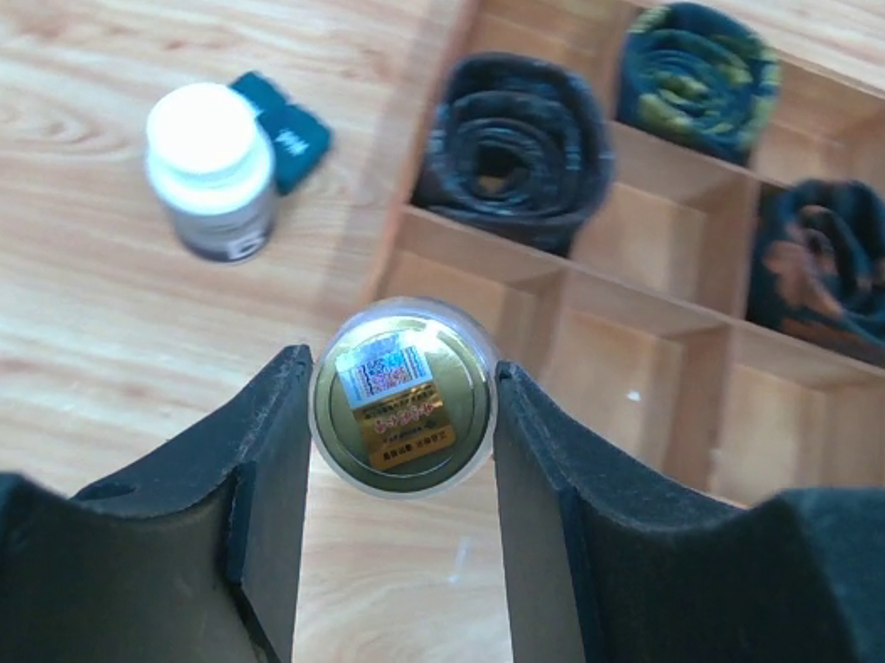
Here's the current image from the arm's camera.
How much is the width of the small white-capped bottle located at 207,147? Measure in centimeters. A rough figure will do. 5 cm
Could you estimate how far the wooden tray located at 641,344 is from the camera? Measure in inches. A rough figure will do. 14 in
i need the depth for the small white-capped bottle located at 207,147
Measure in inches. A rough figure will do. 10 in
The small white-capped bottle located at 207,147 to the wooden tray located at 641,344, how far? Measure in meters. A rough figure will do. 0.23 m
